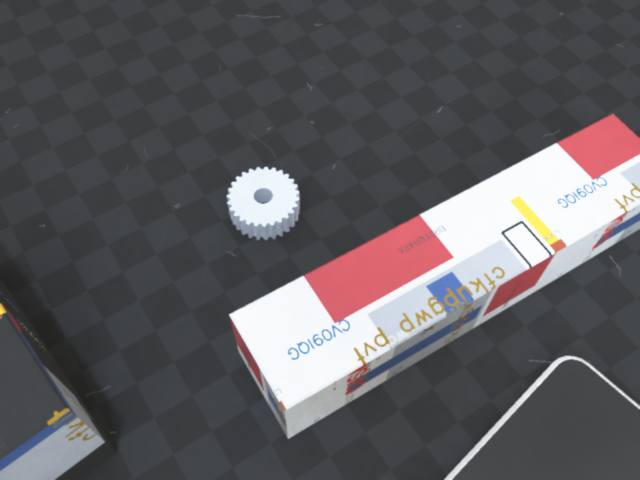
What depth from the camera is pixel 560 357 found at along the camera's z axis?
0.952ft

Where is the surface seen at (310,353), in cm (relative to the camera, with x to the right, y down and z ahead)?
(-0.4, 4.2, 24.6)

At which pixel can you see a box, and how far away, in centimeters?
(439, 274), 26.4 centimeters

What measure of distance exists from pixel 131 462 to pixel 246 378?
0.06 meters

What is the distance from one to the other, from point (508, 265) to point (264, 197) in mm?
124

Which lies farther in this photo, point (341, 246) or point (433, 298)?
point (341, 246)

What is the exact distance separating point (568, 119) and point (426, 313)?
0.558 feet

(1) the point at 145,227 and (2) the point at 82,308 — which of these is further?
(1) the point at 145,227

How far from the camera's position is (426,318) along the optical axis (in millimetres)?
254

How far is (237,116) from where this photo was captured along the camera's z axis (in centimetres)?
35.9

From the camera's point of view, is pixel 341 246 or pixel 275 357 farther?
pixel 341 246

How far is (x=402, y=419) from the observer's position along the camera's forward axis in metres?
0.28

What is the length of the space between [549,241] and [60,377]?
0.20 meters

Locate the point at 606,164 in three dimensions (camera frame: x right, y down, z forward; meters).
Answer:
(0.127, -0.034, 0.293)

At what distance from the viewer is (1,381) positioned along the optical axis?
0.721 ft

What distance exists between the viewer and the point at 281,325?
252 millimetres

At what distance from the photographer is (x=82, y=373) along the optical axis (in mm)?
285

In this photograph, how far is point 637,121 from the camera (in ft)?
1.18
